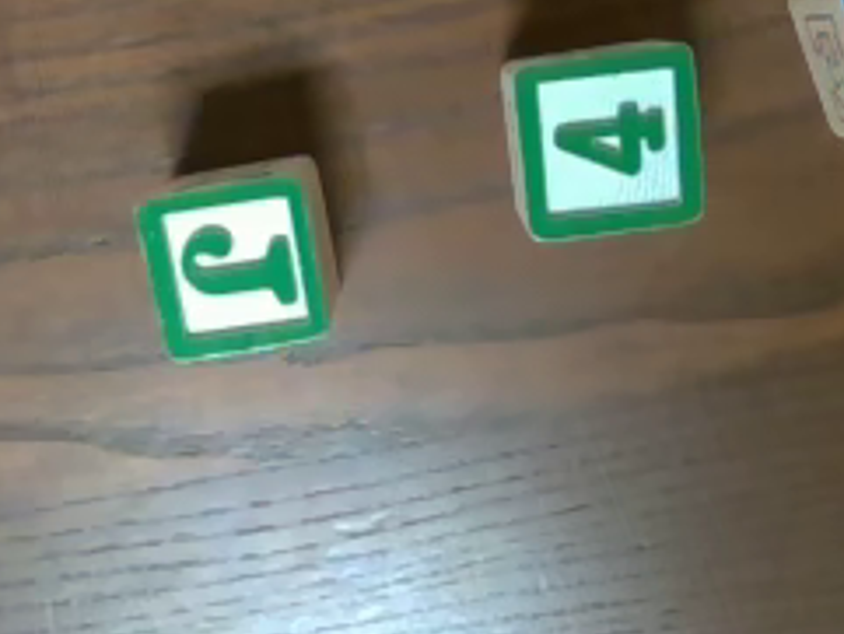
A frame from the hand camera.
1. Which side of the image, left or right, is nearer to the cube located at (236, 236)?
left
2. Where would you grab the cube located at (236, 236), its right or left side, to pull it out toward the nearest side edge of the image?
left
